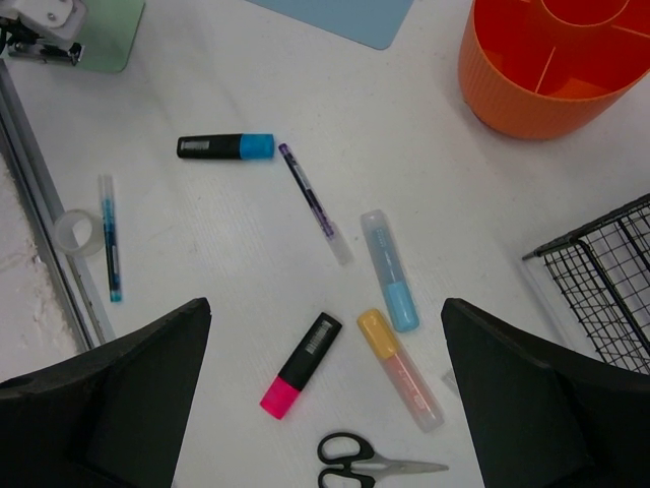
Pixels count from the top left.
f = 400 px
Q1. Depth to the pink highlighter @ [302, 364], please.
A1. 36.8 cm

Q2. closest to cam between the light blue highlighter @ [391, 269] and point [56, 125]?
A2. the light blue highlighter @ [391, 269]

Q3. Say how far the orange highlighter @ [399, 368] is from the light blue highlighter @ [391, 269].
A3. 9.0 cm

Q4. From where the camera is, is the orange highlighter @ [399, 368] the more distant one compared to point [70, 428]?
A4. yes

